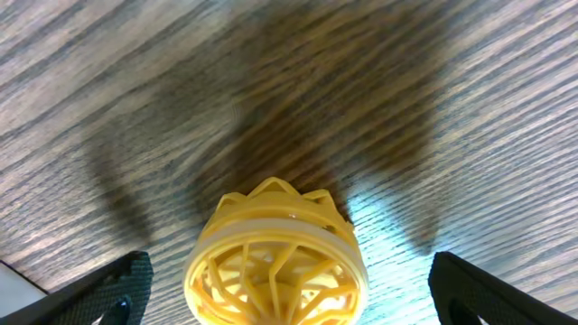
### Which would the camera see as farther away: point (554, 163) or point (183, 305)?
Point (183, 305).

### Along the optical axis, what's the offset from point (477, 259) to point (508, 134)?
Approximately -2.2 cm.

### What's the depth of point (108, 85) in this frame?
Approximately 8.1 cm.

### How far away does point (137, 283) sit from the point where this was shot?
Approximately 9.1 cm.

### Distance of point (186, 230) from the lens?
Approximately 10.4 cm.

